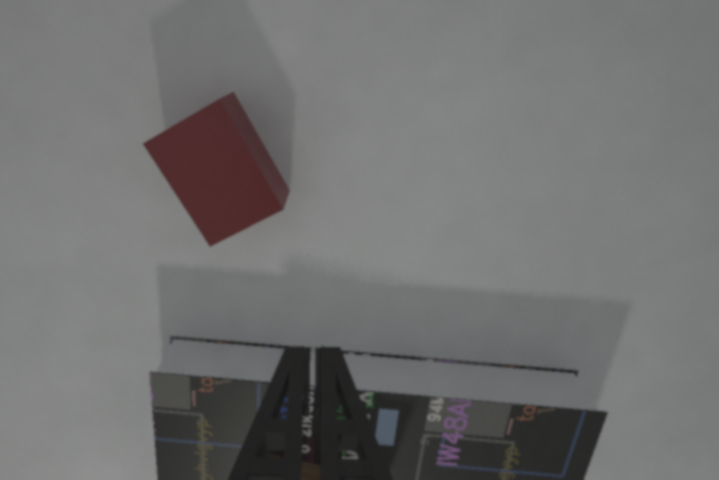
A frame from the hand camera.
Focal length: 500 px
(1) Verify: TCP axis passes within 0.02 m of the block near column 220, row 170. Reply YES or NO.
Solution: NO
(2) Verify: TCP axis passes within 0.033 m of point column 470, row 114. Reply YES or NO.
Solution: NO
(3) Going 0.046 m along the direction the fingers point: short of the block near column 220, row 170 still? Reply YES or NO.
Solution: YES
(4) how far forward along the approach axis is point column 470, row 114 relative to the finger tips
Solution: 0.114 m
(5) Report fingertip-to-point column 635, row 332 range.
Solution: 0.193 m
